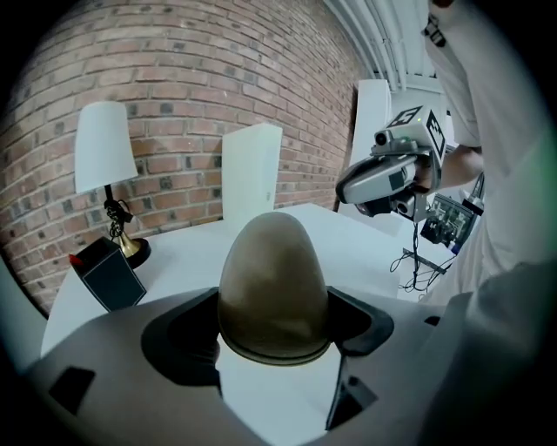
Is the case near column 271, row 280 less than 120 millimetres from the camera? yes
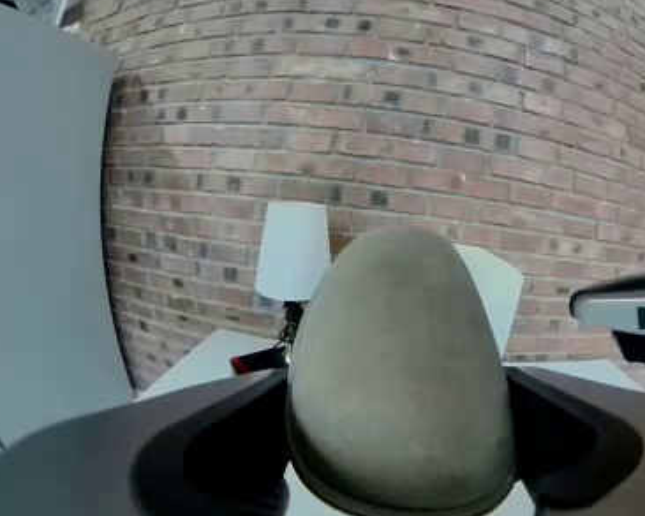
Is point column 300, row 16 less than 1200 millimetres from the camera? yes
